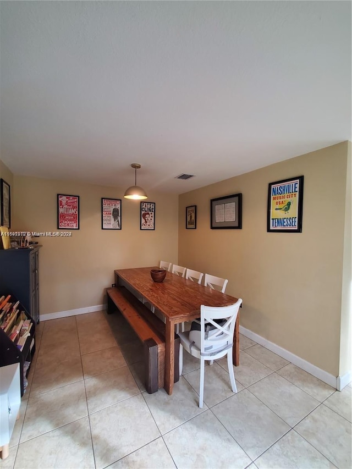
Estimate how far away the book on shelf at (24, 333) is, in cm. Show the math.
Edge pixels: (27, 319), (20, 351)
True size ≈ 33.3 cm
Size in pixels = √((27 - 20)² + (351 - 319)²) = 33 px
Focal length ≈ 190 px
Distance from the camera = focal length · true size / size in pixels = 190 · 33.3 / 33 = 191.7 cm
